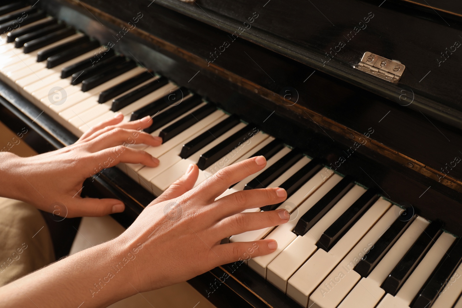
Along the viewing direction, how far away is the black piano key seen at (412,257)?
about 47.4 centimeters

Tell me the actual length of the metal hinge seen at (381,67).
about 4.1 centimeters

